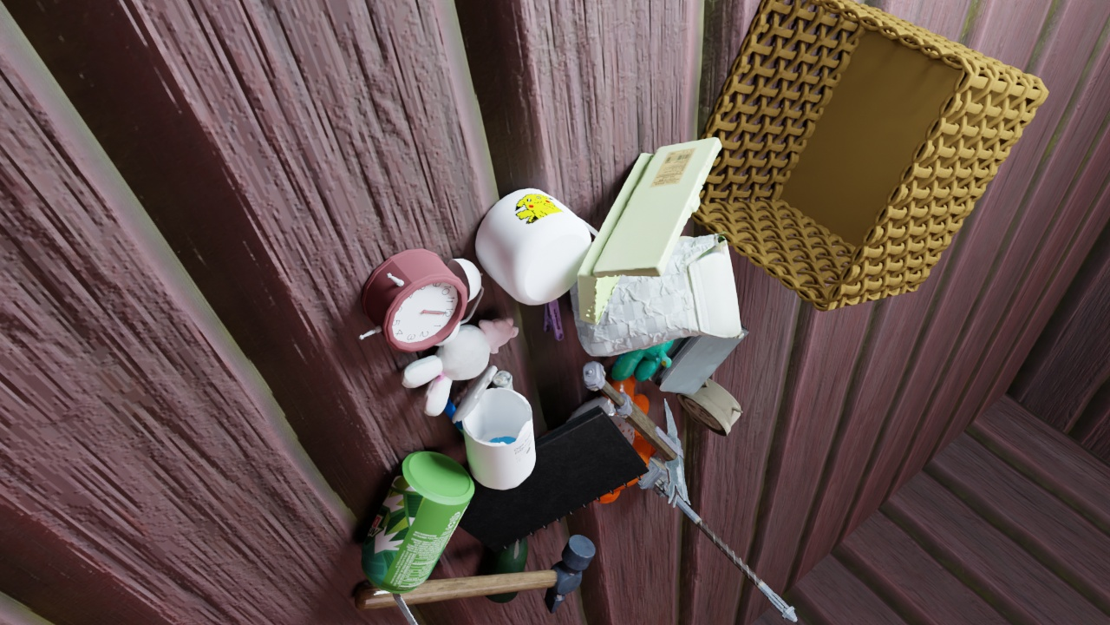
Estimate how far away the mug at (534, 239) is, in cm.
73.7
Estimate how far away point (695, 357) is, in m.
1.069
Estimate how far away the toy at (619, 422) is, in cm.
105.6
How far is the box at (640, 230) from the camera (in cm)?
74.6
